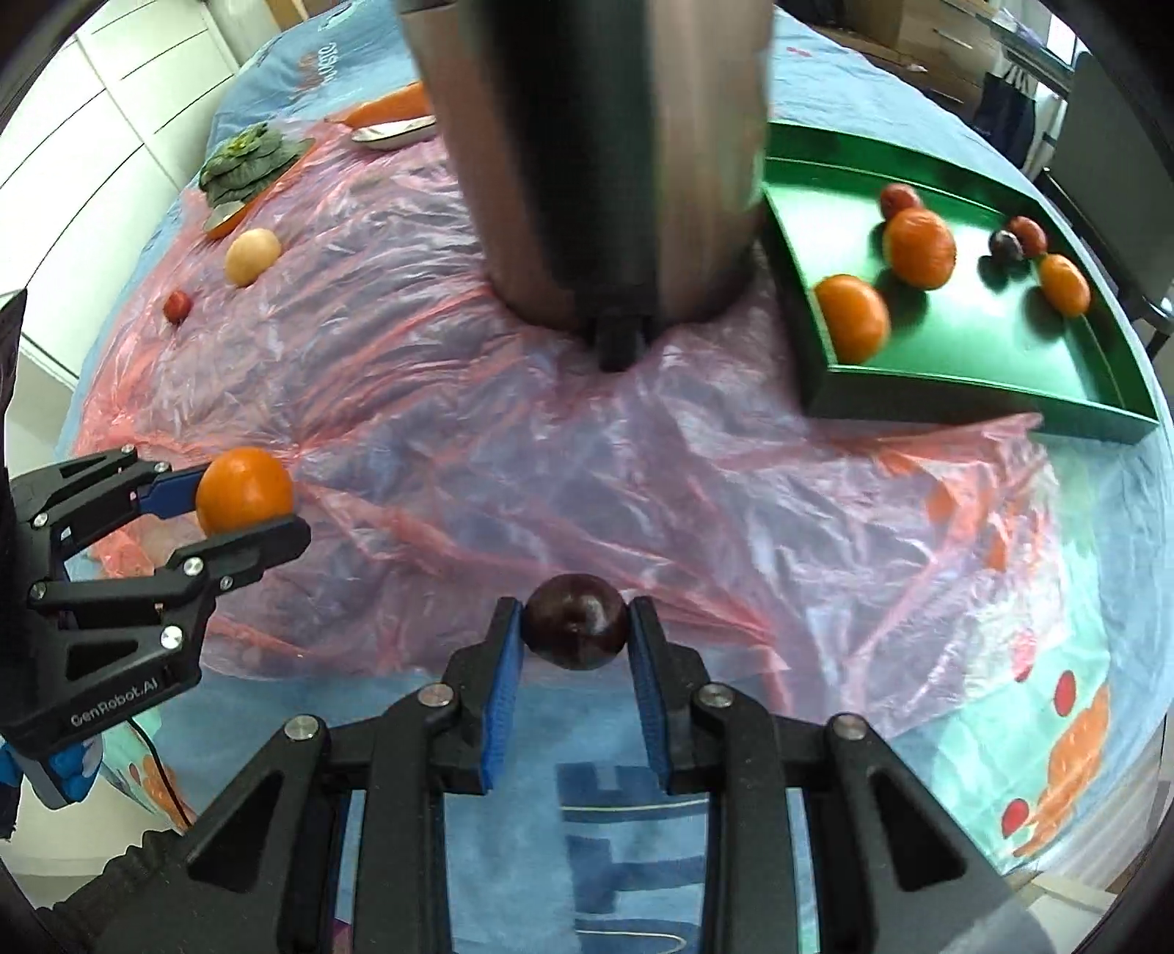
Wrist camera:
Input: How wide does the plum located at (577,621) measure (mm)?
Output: 27
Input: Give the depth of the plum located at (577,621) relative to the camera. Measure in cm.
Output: 10.5
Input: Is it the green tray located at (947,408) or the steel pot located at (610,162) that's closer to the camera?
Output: steel pot
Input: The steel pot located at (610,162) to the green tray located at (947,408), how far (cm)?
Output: 16.6
